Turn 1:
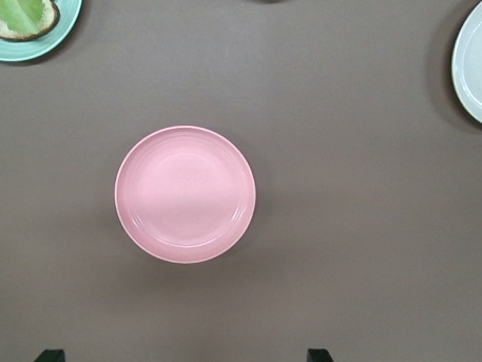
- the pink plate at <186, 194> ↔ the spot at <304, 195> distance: 174mm.
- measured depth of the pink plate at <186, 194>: 591mm.
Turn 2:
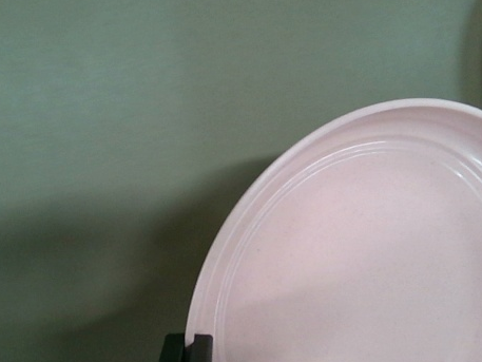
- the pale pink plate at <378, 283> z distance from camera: 183mm.
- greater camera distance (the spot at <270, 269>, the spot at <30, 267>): The spot at <30, 267>.
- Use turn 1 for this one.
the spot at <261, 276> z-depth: 627mm.
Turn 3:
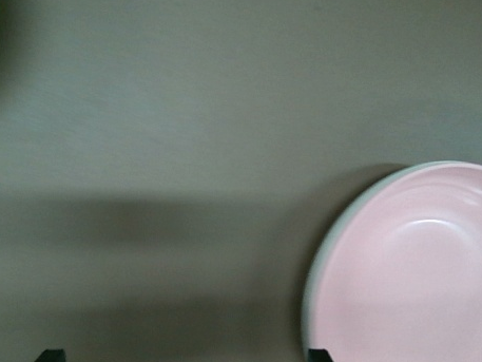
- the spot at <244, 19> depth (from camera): 255mm.
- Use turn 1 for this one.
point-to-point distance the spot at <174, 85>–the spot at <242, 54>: 101mm.
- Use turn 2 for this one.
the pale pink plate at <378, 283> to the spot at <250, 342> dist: 64mm.
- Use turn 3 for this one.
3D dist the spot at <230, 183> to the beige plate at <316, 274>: 81mm.
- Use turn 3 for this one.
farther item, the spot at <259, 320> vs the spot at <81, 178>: The spot at <259, 320>.
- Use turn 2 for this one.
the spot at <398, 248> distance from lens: 184mm.
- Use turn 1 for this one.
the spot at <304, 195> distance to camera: 611mm.
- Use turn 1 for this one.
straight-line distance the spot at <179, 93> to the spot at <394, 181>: 339mm.
